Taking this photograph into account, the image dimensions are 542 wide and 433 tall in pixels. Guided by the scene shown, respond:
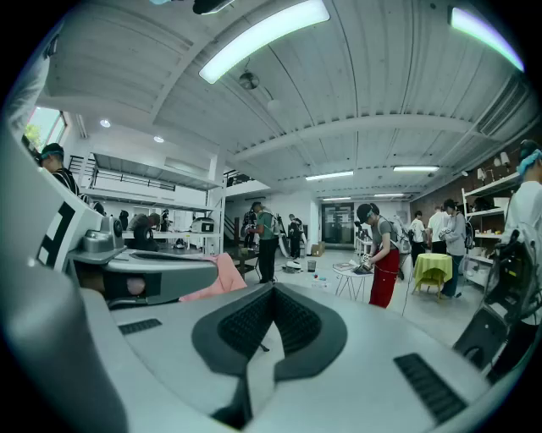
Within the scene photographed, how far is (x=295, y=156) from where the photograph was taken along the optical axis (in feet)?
8.422

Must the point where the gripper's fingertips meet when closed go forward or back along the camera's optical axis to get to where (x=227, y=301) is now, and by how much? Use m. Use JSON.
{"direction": "back", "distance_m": 0.036}

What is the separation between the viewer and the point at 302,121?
1.614 m

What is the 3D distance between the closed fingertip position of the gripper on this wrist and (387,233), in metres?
1.287

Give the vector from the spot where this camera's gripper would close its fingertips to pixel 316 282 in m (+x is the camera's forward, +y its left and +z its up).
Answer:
(2.170, -0.886, -1.177)

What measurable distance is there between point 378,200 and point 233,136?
4746mm

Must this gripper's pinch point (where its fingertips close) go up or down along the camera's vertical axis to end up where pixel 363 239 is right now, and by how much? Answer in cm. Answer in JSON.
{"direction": "down", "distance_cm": 51.4}

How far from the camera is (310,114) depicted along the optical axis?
146.3cm

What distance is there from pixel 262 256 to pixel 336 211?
144.08 inches

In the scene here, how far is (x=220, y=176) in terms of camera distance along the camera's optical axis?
7.607 ft

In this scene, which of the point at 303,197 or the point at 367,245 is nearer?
the point at 367,245

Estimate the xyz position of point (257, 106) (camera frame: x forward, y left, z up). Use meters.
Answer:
(1.410, 0.193, 1.532)

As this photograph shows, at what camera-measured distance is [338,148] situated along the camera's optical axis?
206.9 centimetres

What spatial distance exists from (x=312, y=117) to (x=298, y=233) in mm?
2879

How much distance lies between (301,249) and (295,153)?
2731 millimetres

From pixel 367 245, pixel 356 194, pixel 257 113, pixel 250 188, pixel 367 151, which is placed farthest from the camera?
pixel 250 188

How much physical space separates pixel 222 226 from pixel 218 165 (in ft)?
4.051

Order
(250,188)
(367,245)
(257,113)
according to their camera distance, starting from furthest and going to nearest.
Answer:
(250,188)
(367,245)
(257,113)

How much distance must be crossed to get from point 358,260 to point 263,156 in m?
3.811

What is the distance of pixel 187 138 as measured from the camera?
1785 millimetres

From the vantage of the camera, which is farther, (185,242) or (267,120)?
(185,242)

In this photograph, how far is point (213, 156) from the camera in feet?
7.533

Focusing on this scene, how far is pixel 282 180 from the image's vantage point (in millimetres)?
3887

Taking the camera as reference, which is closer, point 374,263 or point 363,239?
point 374,263

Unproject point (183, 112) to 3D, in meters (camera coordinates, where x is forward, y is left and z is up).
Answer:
(1.343, 1.306, 1.597)

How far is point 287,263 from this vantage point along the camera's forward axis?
114.88 inches

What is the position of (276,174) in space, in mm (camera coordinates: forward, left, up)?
(3559, -151, 1283)
